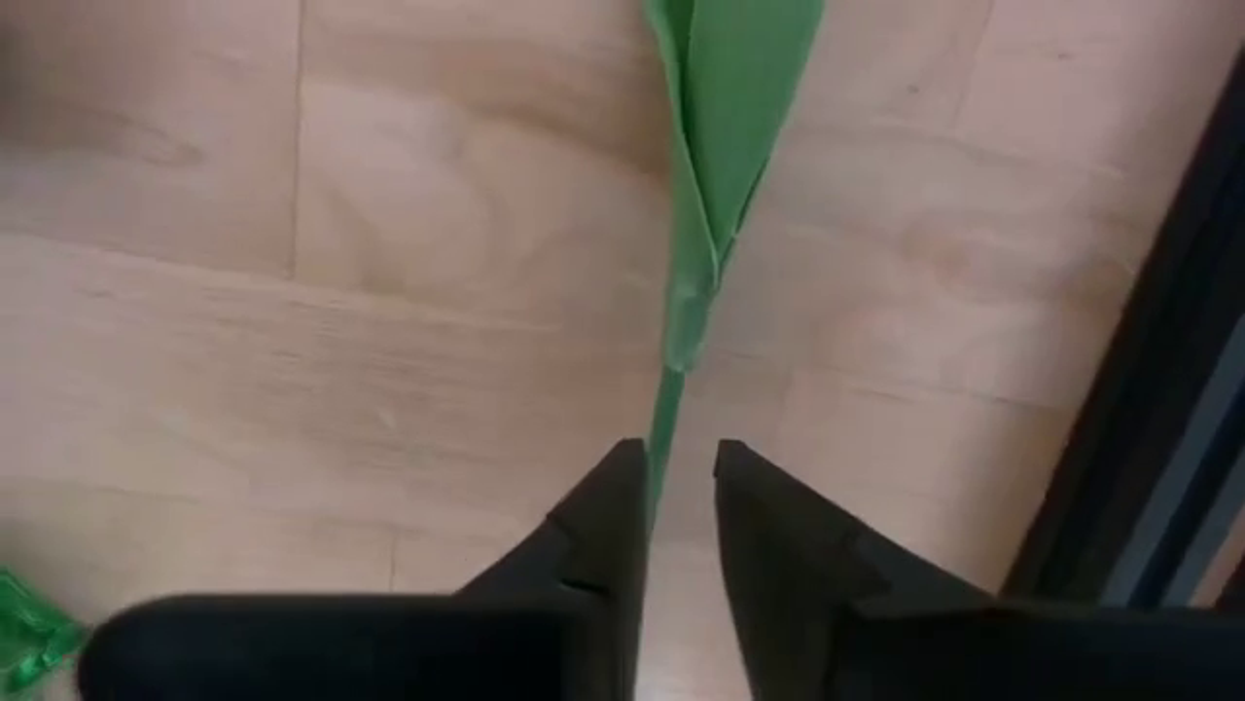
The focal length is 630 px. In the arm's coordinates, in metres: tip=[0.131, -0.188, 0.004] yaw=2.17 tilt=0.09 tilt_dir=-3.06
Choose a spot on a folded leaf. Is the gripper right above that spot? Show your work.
Folded leaf: pixel (730, 98)
Going straight down, the gripper lands at: (679, 436)
Offset right in the picture ≈ 0.005 m
Offset up in the picture ≈ 0.059 m
Picture right, in the arm's axes = (cos(yaw), sin(yaw)) = (cos(2.17), sin(2.17)) = (-0.564, 0.826)
Picture up, in the arm's axes = (-sin(yaw), cos(yaw)) = (-0.826, -0.564)
Move = offset right · picture right + offset up · picture up = 0.005 · (-0.564, 0.826) + 0.059 · (-0.826, -0.564) = (-0.052, -0.029) m
Target = tip + move = (0.131, -0.188) + (-0.052, -0.029) = (0.079, -0.217) m
Distance to move = √((-0.052)² + (-0.029)²) = 0.060 m
Lined up (within 0.02 m)? 0.060 ≥ 0.02, so no
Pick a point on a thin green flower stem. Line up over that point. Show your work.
Thin green flower stem: pixel (660, 419)
Going straight down, the gripper lands at: (679, 436)
Offset right in the picture ≈ -0.004 m
Offset up in the picture ≈ 0.004 m
Picture right, in the arm's axes = (cos(yaw), sin(yaw)) = (cos(2.17), sin(2.17)) = (-0.564, 0.826)
Picture up, in the arm's axes = (-sin(yaw), cos(yaw)) = (-0.826, -0.564)
Move = offset right · picture right + offset up · picture up = -0.004 · (-0.564, 0.826) + 0.004 · (-0.826, -0.564) = (-0.001, -0.006) m
Target = tip + move = (0.131, -0.188) + (-0.001, -0.006) = (0.130, -0.194) m
Distance to move = √((-0.001)² + (-0.006)²) = 0.006 m
Already lined up (within 0.02 m)? 0.006 < 0.02, so yes
